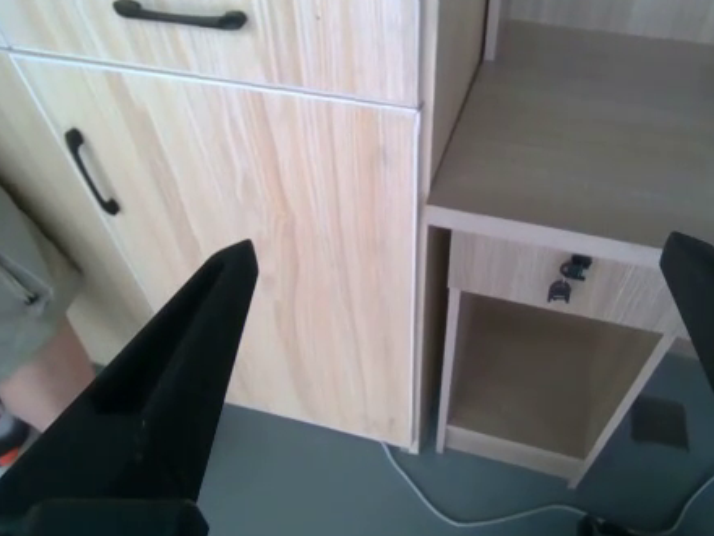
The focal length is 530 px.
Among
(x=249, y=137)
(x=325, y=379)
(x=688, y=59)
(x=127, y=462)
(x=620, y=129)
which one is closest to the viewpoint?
(x=127, y=462)

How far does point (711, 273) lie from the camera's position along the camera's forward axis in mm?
105

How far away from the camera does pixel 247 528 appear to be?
1054 millimetres

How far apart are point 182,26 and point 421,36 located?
22.5 centimetres

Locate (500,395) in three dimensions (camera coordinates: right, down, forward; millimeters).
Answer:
(295, 261, 1049)

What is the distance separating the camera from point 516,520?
1003 millimetres

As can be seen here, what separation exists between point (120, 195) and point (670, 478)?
1120 millimetres

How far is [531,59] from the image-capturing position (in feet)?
2.472

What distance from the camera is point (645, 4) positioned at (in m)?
0.751

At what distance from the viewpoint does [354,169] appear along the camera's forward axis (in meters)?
0.565

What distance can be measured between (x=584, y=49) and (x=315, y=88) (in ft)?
1.573

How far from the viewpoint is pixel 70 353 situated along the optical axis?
2.855 feet

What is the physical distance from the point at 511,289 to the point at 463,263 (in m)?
0.068

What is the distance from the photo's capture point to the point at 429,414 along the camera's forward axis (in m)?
1.034

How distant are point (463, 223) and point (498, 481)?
709mm

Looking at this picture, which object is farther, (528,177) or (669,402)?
(669,402)

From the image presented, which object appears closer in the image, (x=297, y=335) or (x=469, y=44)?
(x=469, y=44)

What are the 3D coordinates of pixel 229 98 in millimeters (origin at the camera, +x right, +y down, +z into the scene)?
(-125, -169, 548)

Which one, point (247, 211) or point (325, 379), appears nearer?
point (247, 211)

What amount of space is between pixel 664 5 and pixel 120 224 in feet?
2.770

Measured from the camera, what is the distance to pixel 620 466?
103.9 centimetres

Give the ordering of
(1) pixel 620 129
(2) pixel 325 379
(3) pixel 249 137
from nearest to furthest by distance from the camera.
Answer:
(3) pixel 249 137 < (1) pixel 620 129 < (2) pixel 325 379

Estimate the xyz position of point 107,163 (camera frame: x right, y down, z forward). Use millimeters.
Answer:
(-301, -127, 681)
